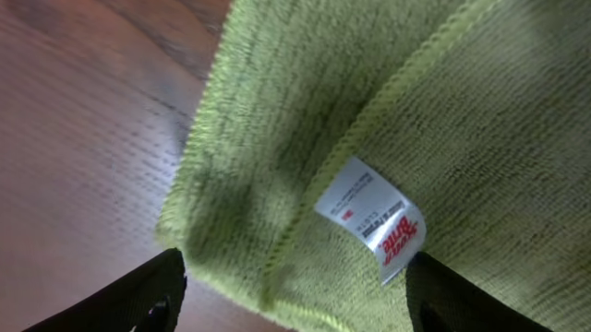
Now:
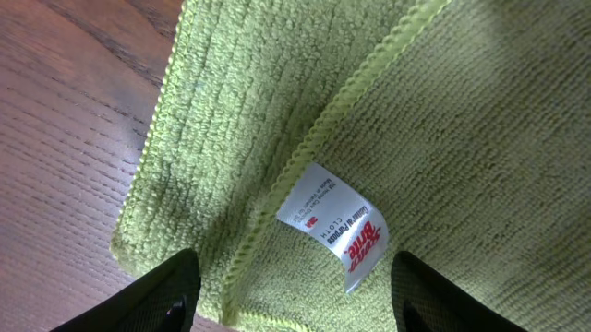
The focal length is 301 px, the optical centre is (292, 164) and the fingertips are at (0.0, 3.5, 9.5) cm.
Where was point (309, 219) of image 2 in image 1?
[346, 212]
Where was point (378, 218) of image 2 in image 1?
[415, 213]
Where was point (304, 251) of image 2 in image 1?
[338, 244]
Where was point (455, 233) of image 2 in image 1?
[492, 231]
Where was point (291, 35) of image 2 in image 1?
[335, 33]
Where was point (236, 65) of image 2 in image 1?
[281, 61]
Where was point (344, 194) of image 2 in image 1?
[381, 188]
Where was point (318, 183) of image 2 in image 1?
[356, 176]
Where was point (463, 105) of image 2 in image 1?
[505, 103]
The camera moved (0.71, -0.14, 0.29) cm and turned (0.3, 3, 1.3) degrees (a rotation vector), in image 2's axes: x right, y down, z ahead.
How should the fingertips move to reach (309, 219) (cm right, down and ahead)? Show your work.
In image 1: (346, 212)
Lens distortion: small
Without the rotation = (346, 212) rotated by (-0.3, -3, -1.3) degrees = (331, 212)
Parallax in x = 331 − 309 = 22 px
Pixels from centre = 331 − 292 = 39 px
Depth = (focal length × move right − pixels from centre × move ahead) / parallax = (301 × 0.71 − 39 × 0.29) / 22 = (213.71 − 11.31) / 22 = 202.4 / 22 = 9.2 cm
Right of the camera = (x − centre x) × depth / focal length = (309 − 292) × 9.2 / 301 = 0.5 cm
Down from the camera = (y − centre y) × depth / focal length = (219 − 164) × 9.2 / 301 = 1.7 cm
Offset = (right, down, depth) − fingertips = (0.5, 1.7, 9.2) − (0.0, 3.5, 9.5) = (0.5, -1.8, -0.3) cm
Between the fingers? maybe
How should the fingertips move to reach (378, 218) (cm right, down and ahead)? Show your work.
In image 1: (415, 213)
Lens distortion: small
Without the rotation = (415, 213) rotated by (-0.3, -3, -1.3) degrees = (398, 211)
Parallax in x = 398 − 378 = 20 px
Pixels from centre = 398 − 292 = 106 px
Depth = (focal length × move right − pixels from centre × move ahead) / parallax = (301 × 0.71 − 106 × 0.29) / 20 = (213.71 − 30.74) / 20 = 182.97 / 20 = 9.1 cm
Right of the camera = (x − centre x) × depth / focal length = (378 − 292) × 9.1 / 301 = 2.6 cm
Down from the camera = (y − centre y) × depth / focal length = (218 − 164) × 9.1 / 301 = 1.6 cm
Offset = (right, down, depth) − fingertips = (2.6, 1.6, 9.1) − (0.0, 3.5, 9.5) = (2.6, -1.9, -0.4) cm
Between the fingers? no
